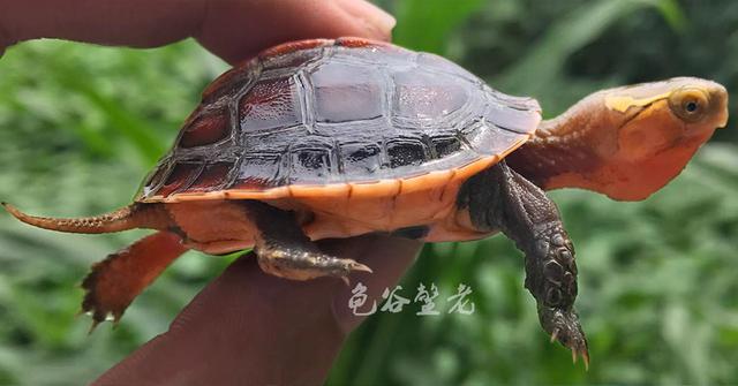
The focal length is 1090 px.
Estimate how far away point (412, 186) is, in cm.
18.6
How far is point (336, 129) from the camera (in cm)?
19.5
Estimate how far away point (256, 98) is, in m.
0.202
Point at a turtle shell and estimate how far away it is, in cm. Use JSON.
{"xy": [337, 125], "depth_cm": 19.5}
